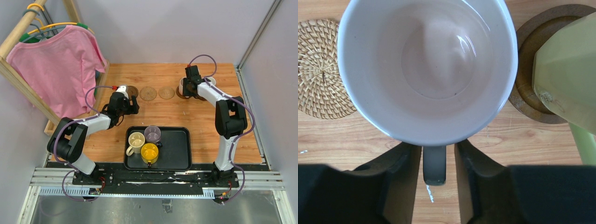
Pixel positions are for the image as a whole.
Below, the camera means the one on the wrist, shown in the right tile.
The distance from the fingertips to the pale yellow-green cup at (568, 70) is 10 centimeters.
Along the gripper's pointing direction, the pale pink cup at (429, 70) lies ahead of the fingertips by 4 centimeters.
